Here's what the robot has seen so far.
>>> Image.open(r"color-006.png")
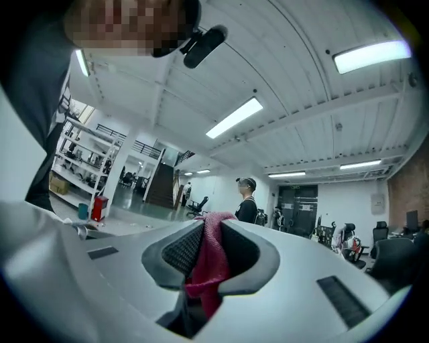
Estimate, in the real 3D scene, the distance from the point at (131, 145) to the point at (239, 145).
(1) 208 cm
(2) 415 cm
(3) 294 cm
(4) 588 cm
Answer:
3
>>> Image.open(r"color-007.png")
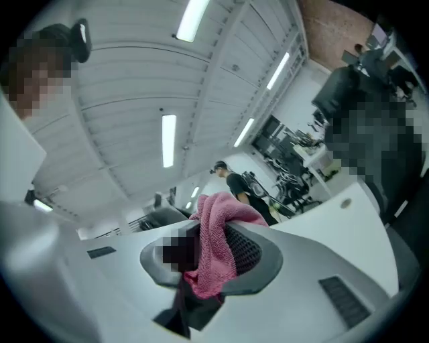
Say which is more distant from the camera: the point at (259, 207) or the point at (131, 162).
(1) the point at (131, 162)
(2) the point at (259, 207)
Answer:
1
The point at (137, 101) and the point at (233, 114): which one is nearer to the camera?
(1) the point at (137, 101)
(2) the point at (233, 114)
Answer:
1
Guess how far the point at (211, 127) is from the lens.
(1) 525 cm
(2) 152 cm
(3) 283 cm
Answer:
3
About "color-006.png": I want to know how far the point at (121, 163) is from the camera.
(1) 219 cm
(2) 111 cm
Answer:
1
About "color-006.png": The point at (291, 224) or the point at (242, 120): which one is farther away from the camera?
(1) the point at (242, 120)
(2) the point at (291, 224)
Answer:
2
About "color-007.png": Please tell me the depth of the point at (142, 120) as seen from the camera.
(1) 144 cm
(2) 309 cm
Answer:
1
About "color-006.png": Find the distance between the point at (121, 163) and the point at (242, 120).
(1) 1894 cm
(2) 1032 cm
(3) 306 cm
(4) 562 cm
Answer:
3
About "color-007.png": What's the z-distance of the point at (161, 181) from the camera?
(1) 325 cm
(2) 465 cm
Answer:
1
